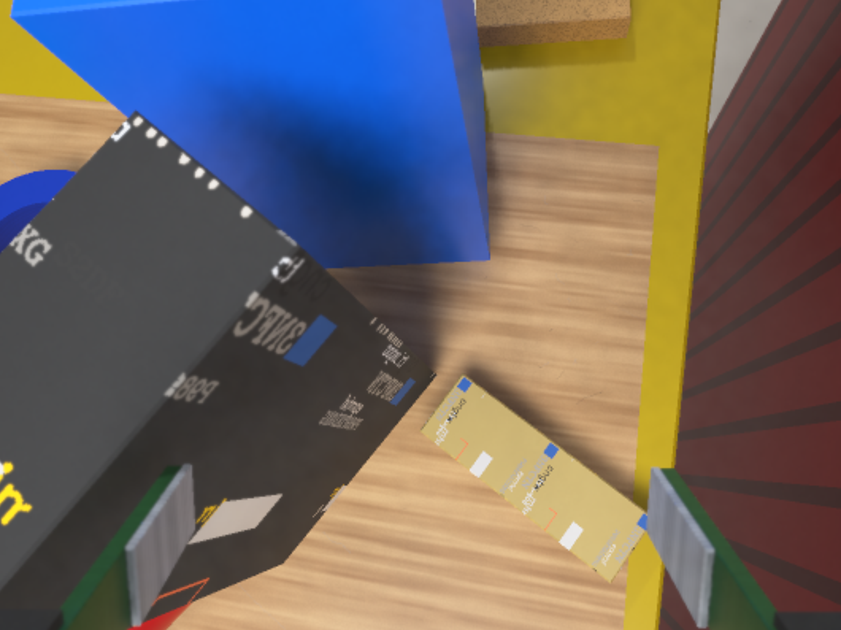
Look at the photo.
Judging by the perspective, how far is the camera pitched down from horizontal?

76°

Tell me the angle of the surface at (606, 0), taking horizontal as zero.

0°

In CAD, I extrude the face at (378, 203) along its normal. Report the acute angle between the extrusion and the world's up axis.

90°

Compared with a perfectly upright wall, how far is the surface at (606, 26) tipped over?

2°

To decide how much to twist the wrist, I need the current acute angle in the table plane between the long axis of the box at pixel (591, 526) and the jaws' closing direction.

37°

